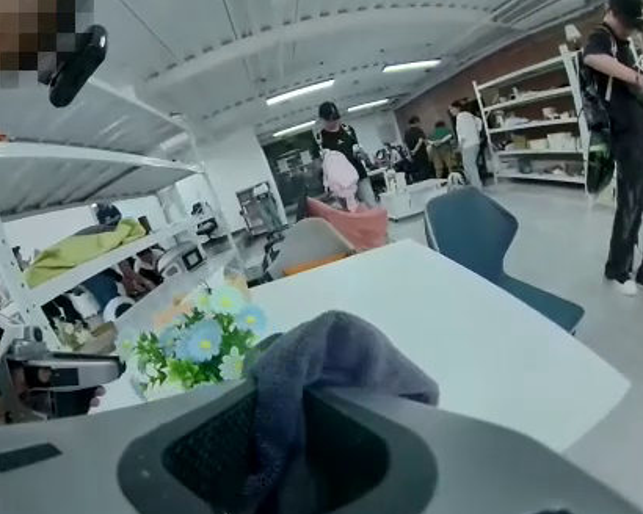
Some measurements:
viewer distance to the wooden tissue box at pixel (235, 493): not in view
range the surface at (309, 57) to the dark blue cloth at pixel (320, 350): 4.551 metres
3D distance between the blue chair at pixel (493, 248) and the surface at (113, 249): 1.493 metres
